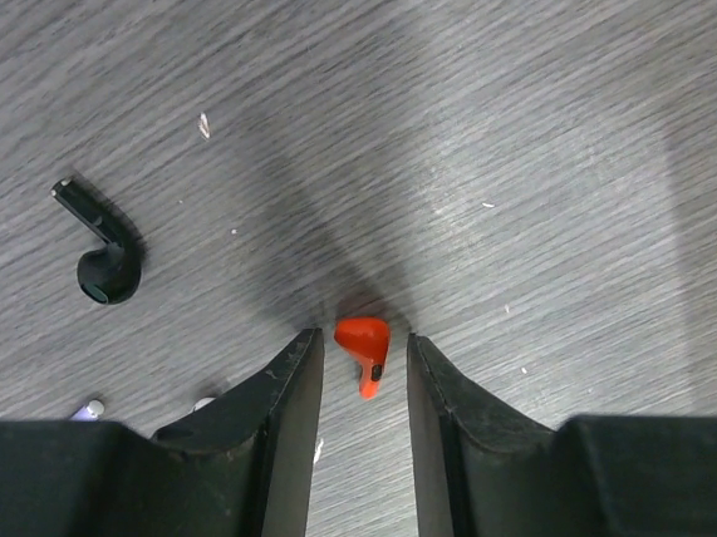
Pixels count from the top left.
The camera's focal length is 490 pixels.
Pixel x=681, y=330 — depth?
158 mm
Pixel x=263, y=3 — depth?
107 mm
Pixel x=19, y=134 — depth?
117 mm
Pixel x=97, y=350 — depth?
148 mm
Pixel x=569, y=463 — depth?
36 mm
Pixel x=500, y=176 — depth?
129 mm
If I'm looking through this camera, how far away is pixel x=590, y=59?
116 mm
